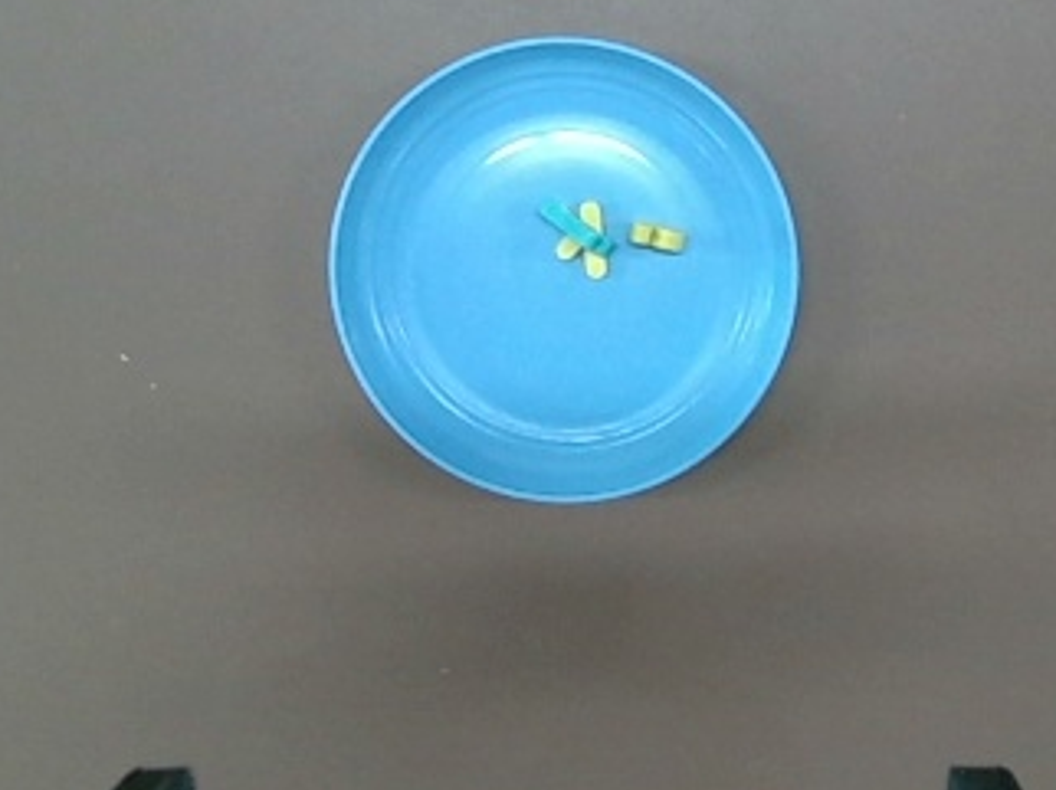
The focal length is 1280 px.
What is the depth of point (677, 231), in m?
0.548
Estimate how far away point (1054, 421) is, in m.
0.572
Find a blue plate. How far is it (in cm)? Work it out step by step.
Pixel: (555, 385)
Opposite edges: (332, 270), (798, 270)
Size in pixels = 798 - 332 = 466 px
Real size ~ 19.7 cm
Depth = focal length * real size / size in pixels = 1280 * 19.7 / 466 = 54.1 cm
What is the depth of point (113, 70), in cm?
54.8
